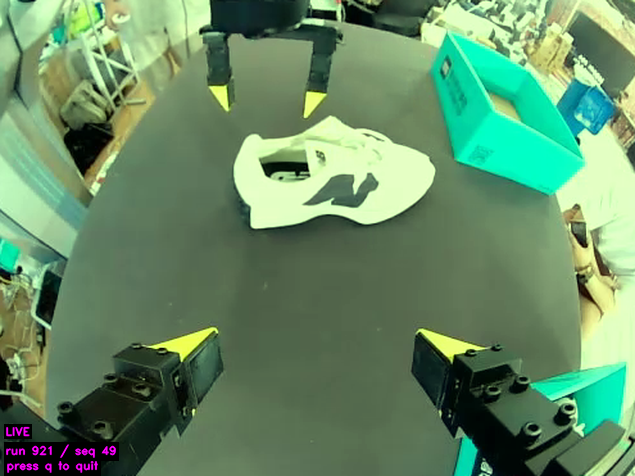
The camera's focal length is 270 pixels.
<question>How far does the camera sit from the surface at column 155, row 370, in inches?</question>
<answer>2.4 in.</answer>
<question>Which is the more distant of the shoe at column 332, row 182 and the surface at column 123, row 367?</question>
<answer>The shoe at column 332, row 182.</answer>
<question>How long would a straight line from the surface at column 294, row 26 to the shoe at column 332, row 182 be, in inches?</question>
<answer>7.6 in.</answer>
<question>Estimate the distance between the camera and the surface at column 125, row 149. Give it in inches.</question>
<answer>15.9 in.</answer>
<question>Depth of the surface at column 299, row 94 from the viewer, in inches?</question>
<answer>19.3 in.</answer>
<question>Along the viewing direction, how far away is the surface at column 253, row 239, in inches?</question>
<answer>14.0 in.</answer>
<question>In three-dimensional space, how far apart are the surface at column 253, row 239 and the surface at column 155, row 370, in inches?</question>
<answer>11.8 in.</answer>
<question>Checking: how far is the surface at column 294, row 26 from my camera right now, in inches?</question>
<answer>5.6 in.</answer>
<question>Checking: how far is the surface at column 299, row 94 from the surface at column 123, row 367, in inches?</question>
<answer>21.4 in.</answer>
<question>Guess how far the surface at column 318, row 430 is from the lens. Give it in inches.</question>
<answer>10.4 in.</answer>
